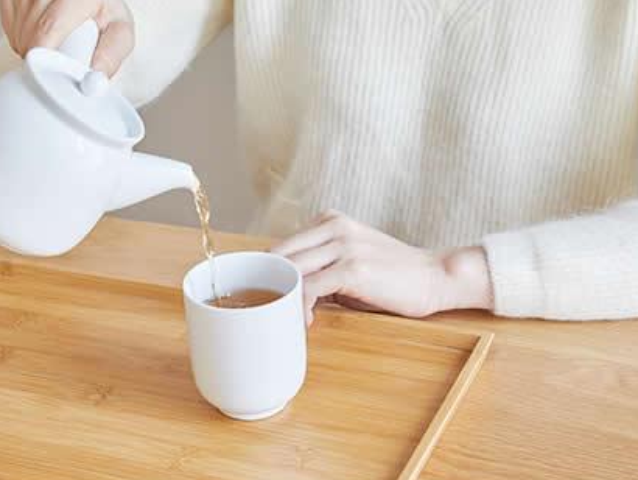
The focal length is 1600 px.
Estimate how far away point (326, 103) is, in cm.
125.2
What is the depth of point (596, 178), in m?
1.198
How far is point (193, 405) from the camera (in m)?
0.944
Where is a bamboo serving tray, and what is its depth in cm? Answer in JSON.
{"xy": [134, 418], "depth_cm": 93.4}
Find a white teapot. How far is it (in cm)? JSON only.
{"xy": [52, 151], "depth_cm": 86.6}
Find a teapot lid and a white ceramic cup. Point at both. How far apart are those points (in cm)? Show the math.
Teapot lid: pixel (84, 97), depth ≈ 87.6 cm
White ceramic cup: pixel (246, 335), depth ≈ 88.7 cm
Difference in the image plane ≈ 15.8 cm
Depth difference = 88.7 − 87.6 = 1.1 cm
Straight-line distance = √(difference in the image plane² + depth difference²) = √(15.8² + 1.1²) = 15.8 cm
